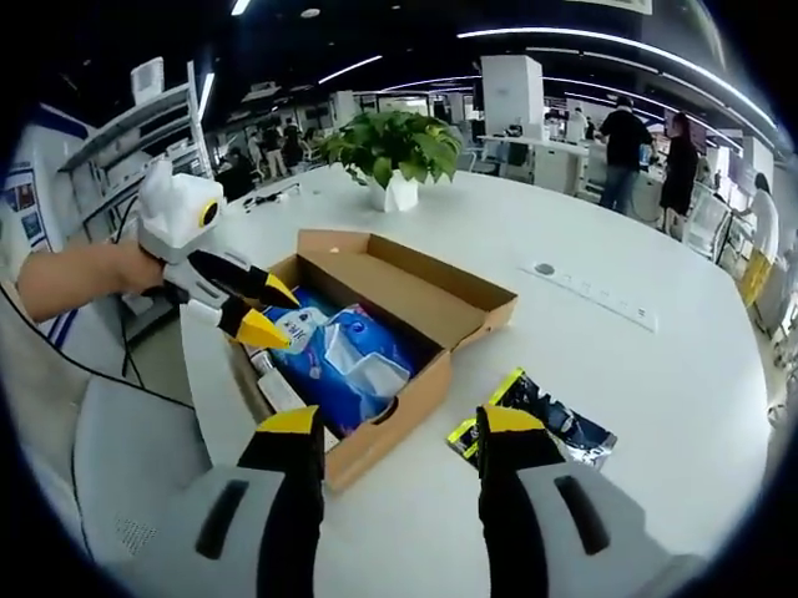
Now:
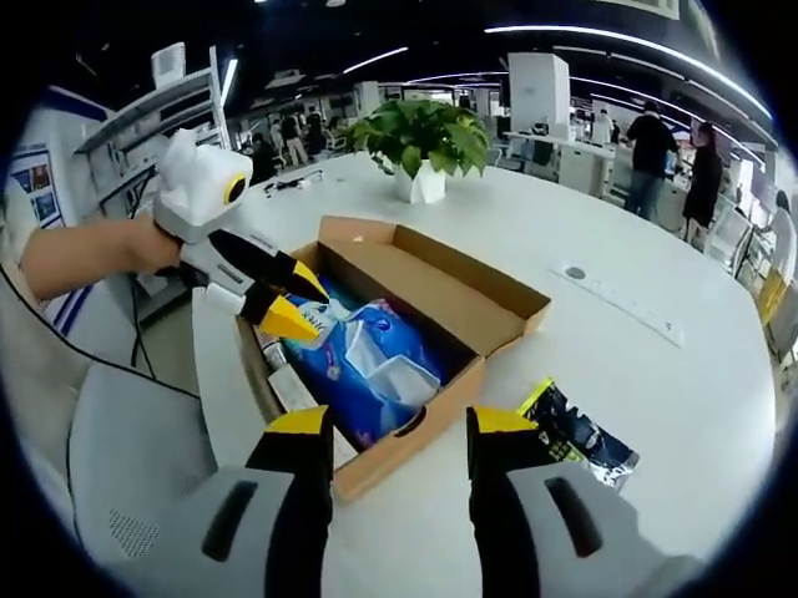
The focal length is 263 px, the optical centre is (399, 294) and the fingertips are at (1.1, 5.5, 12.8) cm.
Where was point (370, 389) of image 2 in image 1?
[348, 384]
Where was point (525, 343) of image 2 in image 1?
[494, 337]
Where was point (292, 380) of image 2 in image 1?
[279, 383]
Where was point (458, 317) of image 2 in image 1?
[426, 315]
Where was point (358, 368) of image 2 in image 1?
[337, 366]
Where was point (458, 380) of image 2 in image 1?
[425, 372]
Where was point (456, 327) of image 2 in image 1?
[425, 325]
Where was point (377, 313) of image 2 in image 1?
[352, 317]
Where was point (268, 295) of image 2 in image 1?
[241, 308]
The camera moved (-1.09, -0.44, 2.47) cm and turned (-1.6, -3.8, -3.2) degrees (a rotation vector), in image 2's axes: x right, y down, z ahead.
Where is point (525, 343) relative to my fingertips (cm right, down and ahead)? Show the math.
Same point in image 1: (494, 337)
Lens distortion: too large to triangulate
Depth by eye ~ 30.0 cm
Right of the camera ~ 15.9 cm
Down from the camera ~ 6.2 cm
Offset = (right, down, depth) - fingertips = (15.9, 6.2, 30.0) - (1.1, 5.5, 12.8) = (14.8, 0.7, 17.2) cm
Is that point where the fingertips would close? no
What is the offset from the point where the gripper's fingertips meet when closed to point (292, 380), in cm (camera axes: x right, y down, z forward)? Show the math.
Same point in image 1: (279, 383)
Lens distortion: noticeable, but triangulation still works here
With the camera's turn undone = (279, 383) rotated by (1.6, 3.8, 3.2) degrees = (296, 366)
Parallax in y = 366 - 380 = -14 px
Pixels from centre = 366 - 294 = 72 px
Depth = (focal length * move down - pixels from centre * move ahead) / parallax = (263 * (-0.44) - 72 * 2.47) / (-14) = (-115.72 - 177.84) / (-14) = -293.56 / (-14) = 21.0 cm
Right of the camera ~ -9.4 cm
Down from the camera ~ 7.7 cm
Offset = (right, down, depth) - fingertips = (-9.4, 7.7, 21.0) - (1.1, 5.5, 12.8) = (-10.5, 2.2, 8.2) cm
Is that point where the fingertips would close? no
